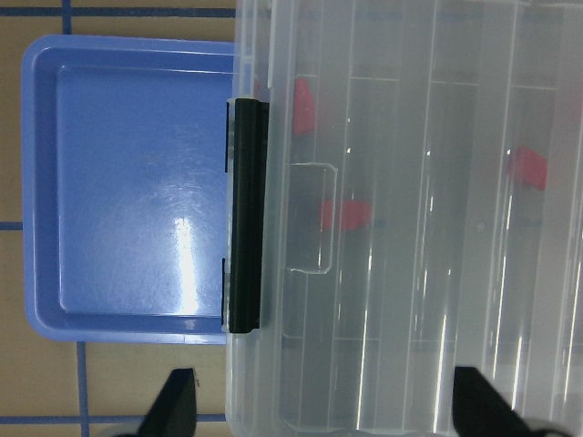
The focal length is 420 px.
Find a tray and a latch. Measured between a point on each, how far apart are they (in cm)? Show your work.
Tray: at (137, 191), depth ~ 48.4 cm
Latch: at (245, 214), depth ~ 31.7 cm
Offset in the image plane ~ 14.7 cm
Depth offset = 48.4 - 31.7 = 16.7 cm
Total distance = sqrt(offset in the image plane**2 + depth offset**2) = sqrt(14.7**2 + 16.7**2) = 22.2 cm
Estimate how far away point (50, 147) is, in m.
0.472
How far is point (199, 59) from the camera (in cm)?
46.0
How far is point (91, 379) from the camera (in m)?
0.502
